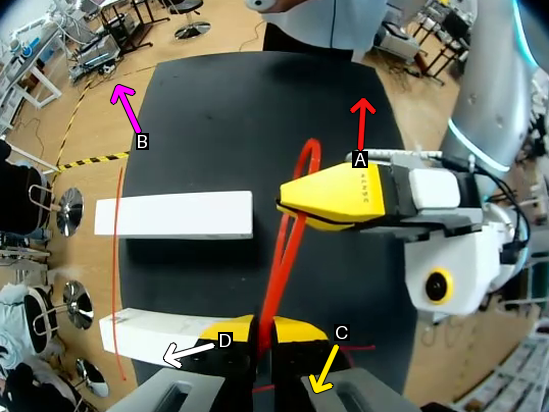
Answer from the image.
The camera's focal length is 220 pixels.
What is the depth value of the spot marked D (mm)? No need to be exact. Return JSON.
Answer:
{"answer_mm": 242}
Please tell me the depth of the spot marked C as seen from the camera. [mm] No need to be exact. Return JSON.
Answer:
{"answer_mm": 42}
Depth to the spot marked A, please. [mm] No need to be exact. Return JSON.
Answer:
{"answer_mm": 512}
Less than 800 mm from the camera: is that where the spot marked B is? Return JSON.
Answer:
{"answer": false}
